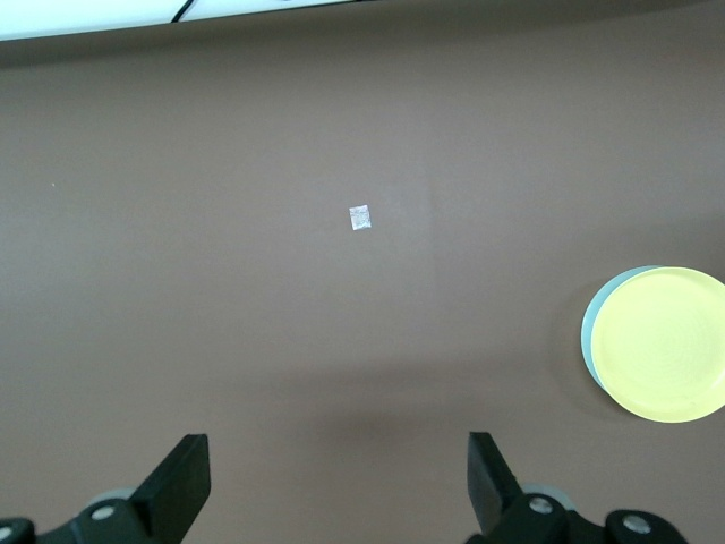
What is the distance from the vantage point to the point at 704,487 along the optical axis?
54.3 cm

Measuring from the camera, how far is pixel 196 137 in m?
0.577

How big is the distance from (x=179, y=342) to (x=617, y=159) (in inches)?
24.05

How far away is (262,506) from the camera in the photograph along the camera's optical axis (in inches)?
22.72

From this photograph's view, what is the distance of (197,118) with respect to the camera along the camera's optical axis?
22.70 inches

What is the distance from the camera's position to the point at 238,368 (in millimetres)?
577

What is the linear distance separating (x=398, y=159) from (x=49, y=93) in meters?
0.480

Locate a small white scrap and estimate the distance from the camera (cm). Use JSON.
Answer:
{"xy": [358, 219], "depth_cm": 56.5}

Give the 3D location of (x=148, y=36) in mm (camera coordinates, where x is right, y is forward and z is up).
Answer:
(-289, 580, 320)

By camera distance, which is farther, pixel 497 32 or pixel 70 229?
pixel 70 229

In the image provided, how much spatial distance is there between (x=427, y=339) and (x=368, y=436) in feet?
0.485

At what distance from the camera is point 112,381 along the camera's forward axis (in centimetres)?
58.8

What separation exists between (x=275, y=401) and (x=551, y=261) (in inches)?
15.62

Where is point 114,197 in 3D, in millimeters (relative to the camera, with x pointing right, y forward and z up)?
(-337, 585, 106)

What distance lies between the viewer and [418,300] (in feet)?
1.843

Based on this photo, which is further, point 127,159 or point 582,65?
point 127,159

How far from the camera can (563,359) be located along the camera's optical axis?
552mm
